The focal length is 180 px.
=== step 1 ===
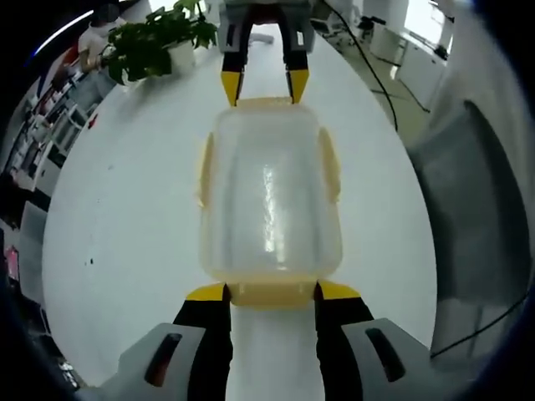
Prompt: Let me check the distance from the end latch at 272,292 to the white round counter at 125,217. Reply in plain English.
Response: The distance from the end latch at 272,292 to the white round counter at 125,217 is 272 mm.

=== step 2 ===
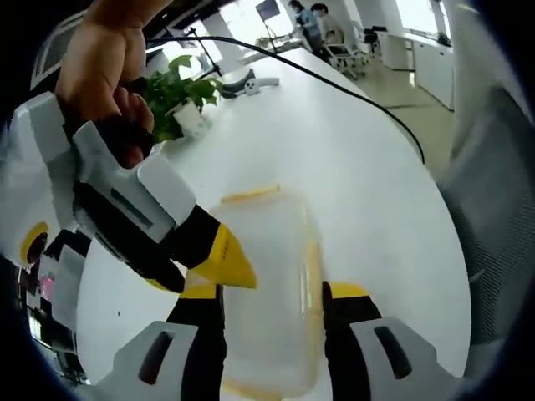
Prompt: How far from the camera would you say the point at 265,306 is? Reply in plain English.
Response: The point at 265,306 sits 171 mm from the camera.

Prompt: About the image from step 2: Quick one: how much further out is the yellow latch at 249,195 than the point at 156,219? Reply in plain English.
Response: Relative to the point at 156,219, the yellow latch at 249,195 is further back by 210 mm.

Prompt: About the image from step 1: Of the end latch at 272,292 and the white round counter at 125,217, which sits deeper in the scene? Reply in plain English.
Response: Of the end latch at 272,292 and the white round counter at 125,217, the more remote from the camera is the white round counter.

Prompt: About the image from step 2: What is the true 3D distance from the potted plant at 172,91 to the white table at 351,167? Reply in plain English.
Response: A straight line from the potted plant at 172,91 to the white table at 351,167 would be 507 mm long.

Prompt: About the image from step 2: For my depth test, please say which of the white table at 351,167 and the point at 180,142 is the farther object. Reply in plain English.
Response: Looking at the white table at 351,167 and the point at 180,142, the one further back is the point at 180,142.

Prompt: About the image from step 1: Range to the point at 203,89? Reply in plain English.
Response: The estimated depth of the point at 203,89 from the camera is 338 mm.

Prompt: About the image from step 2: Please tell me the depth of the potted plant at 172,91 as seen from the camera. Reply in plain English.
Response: Along the camera's viewing axis, the potted plant at 172,91 is 382 mm out.

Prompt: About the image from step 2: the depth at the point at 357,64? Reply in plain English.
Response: Seen from the camera, the point at 357,64 lies at a depth of 2232 mm.

